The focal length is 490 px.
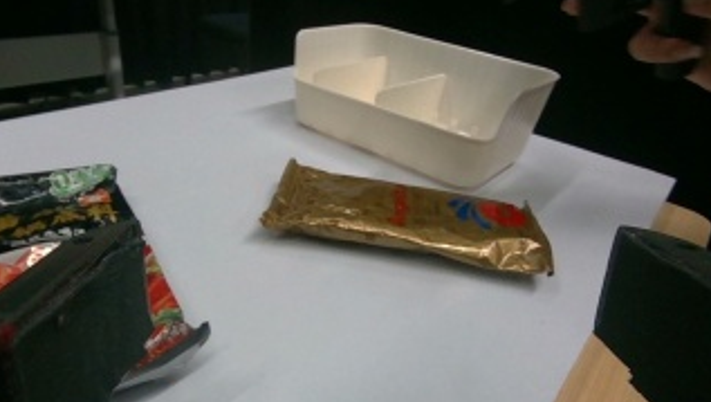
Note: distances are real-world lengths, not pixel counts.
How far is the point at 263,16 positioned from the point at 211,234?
1366 mm

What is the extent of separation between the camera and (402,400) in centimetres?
23.0

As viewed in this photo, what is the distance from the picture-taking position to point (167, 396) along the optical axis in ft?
0.688

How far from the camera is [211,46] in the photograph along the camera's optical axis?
256.6cm

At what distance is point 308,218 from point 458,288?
10.8 centimetres

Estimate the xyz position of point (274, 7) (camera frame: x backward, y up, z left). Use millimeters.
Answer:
(-1495, 586, 248)

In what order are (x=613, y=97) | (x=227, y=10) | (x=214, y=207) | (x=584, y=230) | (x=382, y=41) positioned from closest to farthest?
(x=214, y=207), (x=584, y=230), (x=382, y=41), (x=613, y=97), (x=227, y=10)

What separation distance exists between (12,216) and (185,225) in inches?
4.03

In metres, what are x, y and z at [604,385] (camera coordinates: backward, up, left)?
(-0.260, -0.098, -0.132)

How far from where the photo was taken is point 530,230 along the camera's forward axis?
0.345 meters

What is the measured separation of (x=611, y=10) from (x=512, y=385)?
20.7cm

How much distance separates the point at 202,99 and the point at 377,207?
1.014 ft

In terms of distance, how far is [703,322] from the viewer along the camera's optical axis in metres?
0.073

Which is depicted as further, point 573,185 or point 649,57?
point 573,185

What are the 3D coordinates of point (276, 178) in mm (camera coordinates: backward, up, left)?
(-410, 19, 67)

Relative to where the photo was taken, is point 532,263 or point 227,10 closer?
point 532,263

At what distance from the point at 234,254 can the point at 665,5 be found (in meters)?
0.309

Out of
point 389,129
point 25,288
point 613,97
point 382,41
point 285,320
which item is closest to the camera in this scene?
point 25,288

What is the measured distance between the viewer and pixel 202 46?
8.308ft

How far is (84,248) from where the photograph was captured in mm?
76

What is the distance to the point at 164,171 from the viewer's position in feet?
1.289

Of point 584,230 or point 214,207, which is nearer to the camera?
point 214,207

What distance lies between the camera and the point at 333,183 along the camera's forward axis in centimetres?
37.1
